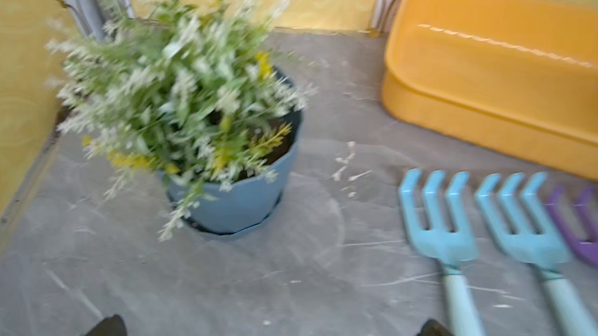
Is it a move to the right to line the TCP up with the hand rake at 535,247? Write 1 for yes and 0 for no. 1
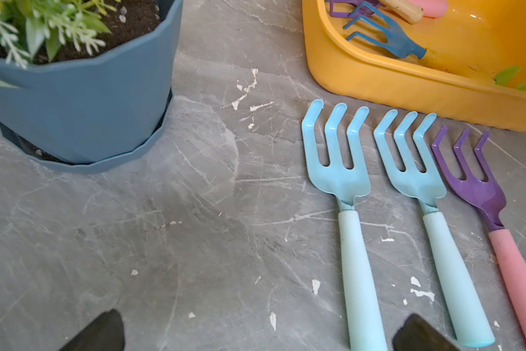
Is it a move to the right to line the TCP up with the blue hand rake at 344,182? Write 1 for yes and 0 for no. 1
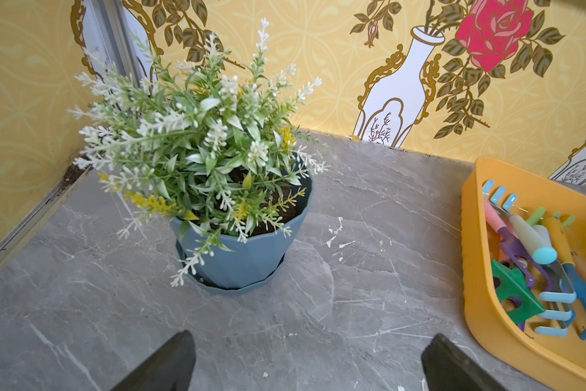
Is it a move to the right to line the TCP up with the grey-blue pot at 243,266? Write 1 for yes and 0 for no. 0
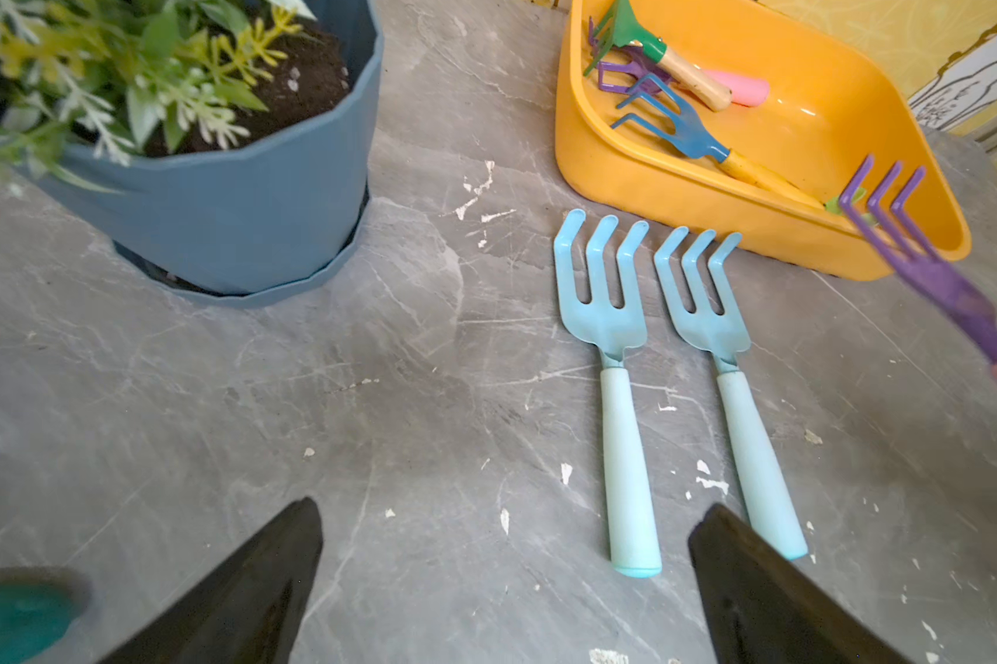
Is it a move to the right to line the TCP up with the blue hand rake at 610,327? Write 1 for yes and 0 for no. 1
